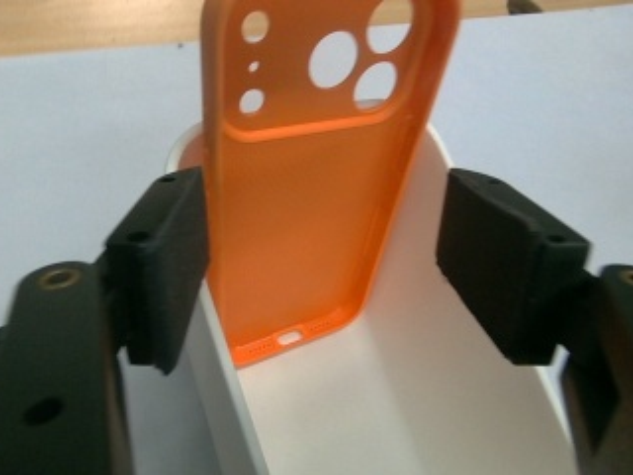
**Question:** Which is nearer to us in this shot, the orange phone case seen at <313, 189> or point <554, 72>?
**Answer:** The orange phone case seen at <313, 189>.

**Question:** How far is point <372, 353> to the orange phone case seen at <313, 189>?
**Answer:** 4.1 in.

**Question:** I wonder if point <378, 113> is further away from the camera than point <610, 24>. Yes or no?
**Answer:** No.

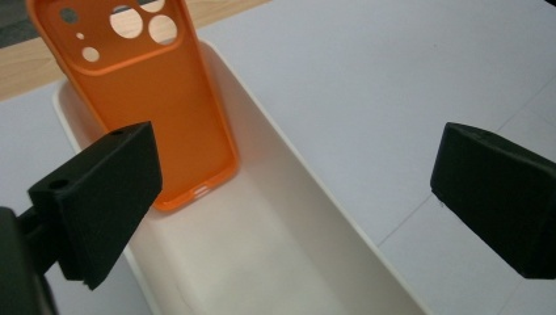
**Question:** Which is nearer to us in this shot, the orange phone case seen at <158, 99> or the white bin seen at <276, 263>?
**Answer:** The orange phone case.

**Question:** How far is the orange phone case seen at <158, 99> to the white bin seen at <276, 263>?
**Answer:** 5.6 in.

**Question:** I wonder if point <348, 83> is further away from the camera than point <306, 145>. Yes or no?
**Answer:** Yes.

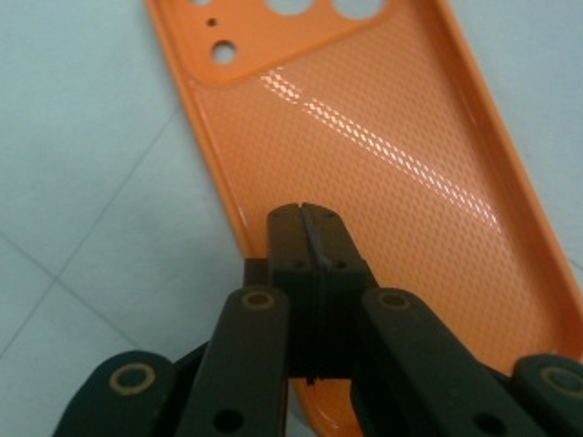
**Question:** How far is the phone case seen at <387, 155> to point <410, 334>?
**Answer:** 2.6 in.

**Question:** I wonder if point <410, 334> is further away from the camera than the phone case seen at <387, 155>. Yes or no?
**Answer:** No.

